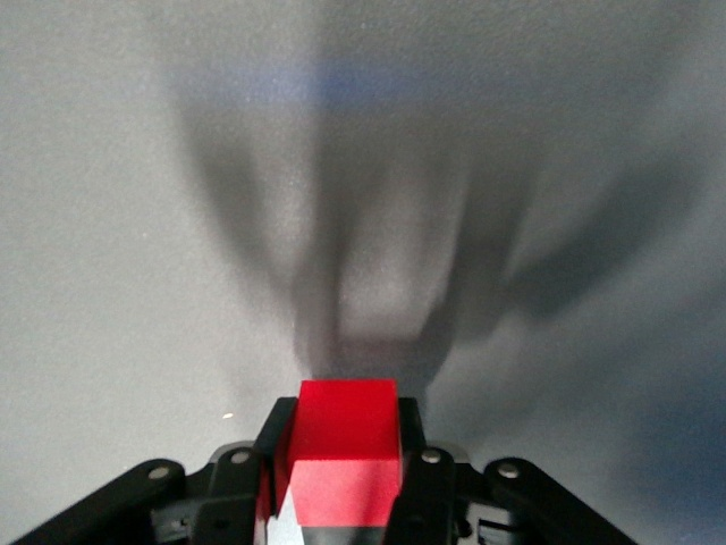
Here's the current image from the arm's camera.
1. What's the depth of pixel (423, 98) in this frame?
Roughly 0.102 m.
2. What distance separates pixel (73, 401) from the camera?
Roughly 0.174 m.
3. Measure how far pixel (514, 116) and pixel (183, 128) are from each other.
Roughly 0.080 m.
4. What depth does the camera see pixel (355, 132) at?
Roughly 0.107 m.
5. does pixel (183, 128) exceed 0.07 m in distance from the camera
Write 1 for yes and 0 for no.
1
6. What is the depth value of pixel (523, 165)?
Roughly 0.111 m.
